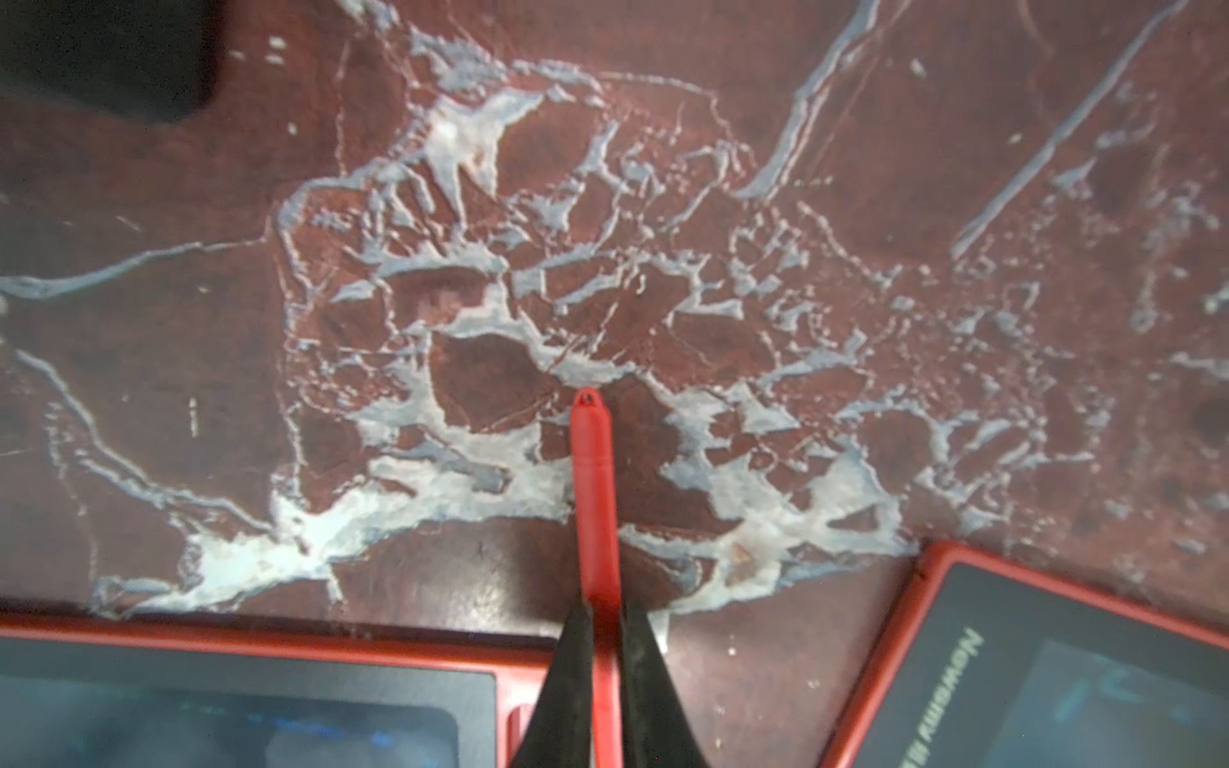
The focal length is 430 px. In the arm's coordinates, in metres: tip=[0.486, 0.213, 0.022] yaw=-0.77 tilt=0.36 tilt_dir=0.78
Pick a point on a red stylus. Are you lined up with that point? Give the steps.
Red stylus: pixel (591, 417)
Where the gripper would land: (606, 613)
Gap right in the picture: about -0.004 m
Gap up in the picture: about 0.044 m
Picture right, in the arm's axes = (cos(yaw), sin(yaw)) = (cos(-0.77), sin(-0.77)) = (0.718, -0.696)
Picture up, in the arm's axes = (-sin(yaw), cos(yaw)) = (0.696, 0.718)
Move = gap right * picture right + gap up * picture up = -0.004 * (0.718, -0.696) + 0.044 * (0.696, 0.718) = (0.028, 0.034) m
New position = tip + move = (0.486, 0.213) + (0.028, 0.034) = (0.514, 0.247) m
Distance to move = sqrt(0.028^2 + 0.034^2) = 0.044 m
Lined up (within 0.02 m)? 0.044 >= 0.02, so no
